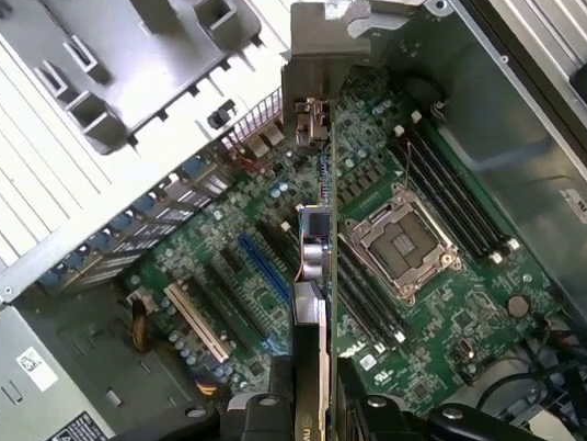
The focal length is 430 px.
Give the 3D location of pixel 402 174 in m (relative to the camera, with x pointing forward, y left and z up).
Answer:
(0.412, -0.102, 0.042)

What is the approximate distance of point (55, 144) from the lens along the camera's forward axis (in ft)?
1.392

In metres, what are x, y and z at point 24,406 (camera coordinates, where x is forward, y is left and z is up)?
(0.256, 0.166, -0.115)

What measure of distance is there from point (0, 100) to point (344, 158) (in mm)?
345

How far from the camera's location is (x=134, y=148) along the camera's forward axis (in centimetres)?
42.6

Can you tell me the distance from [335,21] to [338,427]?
0.124m

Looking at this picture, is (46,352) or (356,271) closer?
(46,352)

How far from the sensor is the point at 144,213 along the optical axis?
296 millimetres

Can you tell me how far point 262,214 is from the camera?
0.406m

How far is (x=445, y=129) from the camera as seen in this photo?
0.411m

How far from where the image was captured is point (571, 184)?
300 millimetres

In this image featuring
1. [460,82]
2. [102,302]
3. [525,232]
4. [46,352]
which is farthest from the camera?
[525,232]

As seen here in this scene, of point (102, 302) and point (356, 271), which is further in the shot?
point (356, 271)

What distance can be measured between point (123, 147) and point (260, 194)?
5.77 inches

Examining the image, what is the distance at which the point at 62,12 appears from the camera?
419 mm

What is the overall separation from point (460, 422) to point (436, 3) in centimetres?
24.6

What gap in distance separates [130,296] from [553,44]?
1.568 ft

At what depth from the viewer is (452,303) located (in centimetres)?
41.0

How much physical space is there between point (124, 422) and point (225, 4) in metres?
0.351

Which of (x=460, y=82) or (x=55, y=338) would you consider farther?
(x=460, y=82)

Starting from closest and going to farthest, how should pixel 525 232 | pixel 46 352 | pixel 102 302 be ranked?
1. pixel 46 352
2. pixel 102 302
3. pixel 525 232

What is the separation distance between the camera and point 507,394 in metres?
0.416

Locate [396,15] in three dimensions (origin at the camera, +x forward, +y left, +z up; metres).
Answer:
(0.278, -0.065, 0.129)
